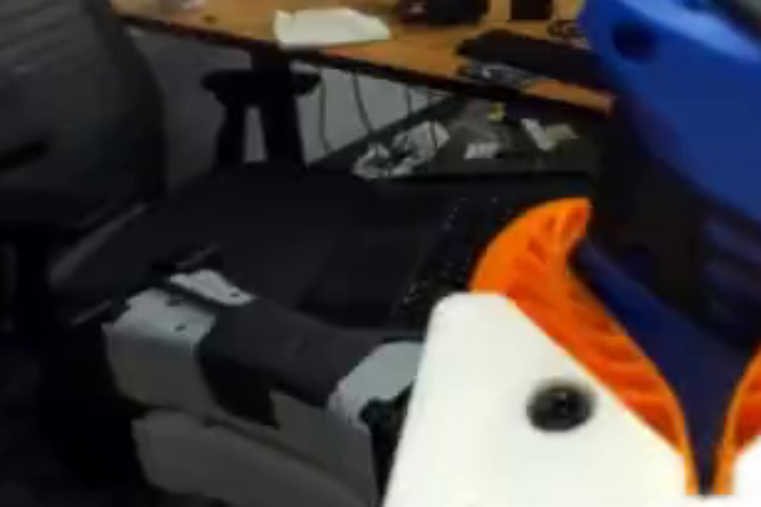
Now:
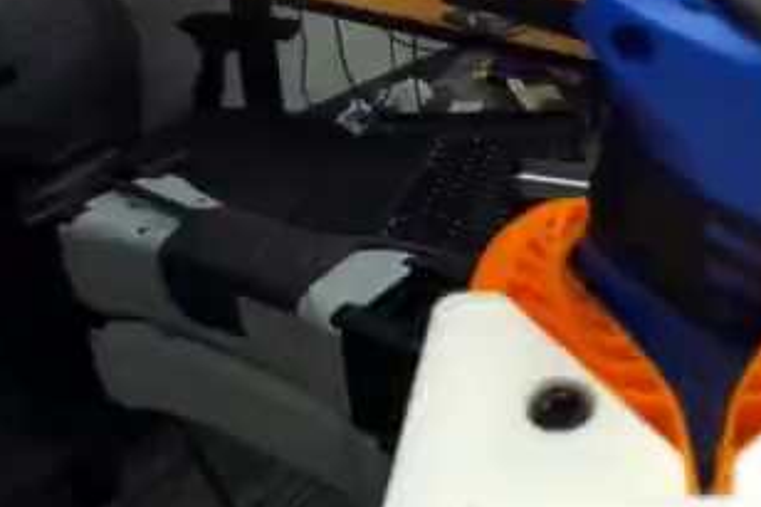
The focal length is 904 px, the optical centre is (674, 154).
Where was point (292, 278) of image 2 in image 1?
[322, 375]
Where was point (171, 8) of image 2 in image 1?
[193, 66]
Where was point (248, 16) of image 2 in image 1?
[268, 72]
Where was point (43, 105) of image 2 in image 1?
[72, 167]
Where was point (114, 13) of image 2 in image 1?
[139, 74]
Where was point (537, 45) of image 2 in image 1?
[549, 97]
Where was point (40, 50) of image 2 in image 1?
[69, 114]
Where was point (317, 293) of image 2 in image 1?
[346, 389]
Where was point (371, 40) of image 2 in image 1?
[389, 96]
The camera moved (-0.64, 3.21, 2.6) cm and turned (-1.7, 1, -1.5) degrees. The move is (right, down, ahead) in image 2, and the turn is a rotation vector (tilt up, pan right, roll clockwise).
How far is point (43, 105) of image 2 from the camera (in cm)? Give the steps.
Match in image 1: (72, 167)
Lens distortion: small
Corrected for the turn = (72, 167) rotated by (1.7, -1, 1.5) degrees = (49, 124)
Shift in y = 124 - 105 = 19 px
Pixels from centre = 124 - 154 = -30 px
Depth = (focal length · move down - pixels from centre · move ahead) / shift = (904 · 3.21 - (-30) · 2.6) / 19 = (2901.84 - (-78)) / 19 = 2979.84 / 19 = 156.8 cm
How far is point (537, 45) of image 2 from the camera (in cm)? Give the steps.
Match in image 1: (549, 97)
Lens distortion: small
Corrected for the turn = (549, 97) rotated by (1.7, -1, 1.5) degrees = (534, 66)
Shift in y = 66 - 45 = 21 px
Pixels from centre = 66 - 154 = -88 px
Depth = (focal length · move down - pixels from centre · move ahead) / shift = (904 · 3.21 - (-88) · 2.6) / 21 = (2901.84 - (-228.8)) / 21 = 3130.64 / 21 = 149.1 cm
